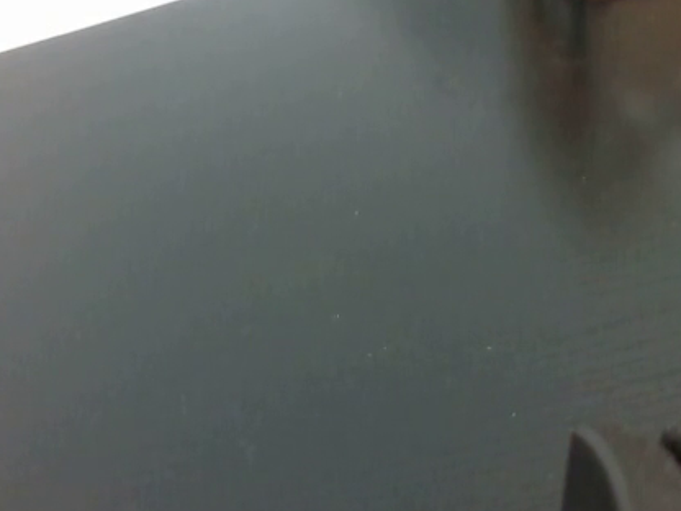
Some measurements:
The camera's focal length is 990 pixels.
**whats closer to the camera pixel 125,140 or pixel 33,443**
pixel 33,443

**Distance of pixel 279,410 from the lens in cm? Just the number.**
32.1

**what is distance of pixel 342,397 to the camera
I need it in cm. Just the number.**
31.9

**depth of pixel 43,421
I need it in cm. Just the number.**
34.3

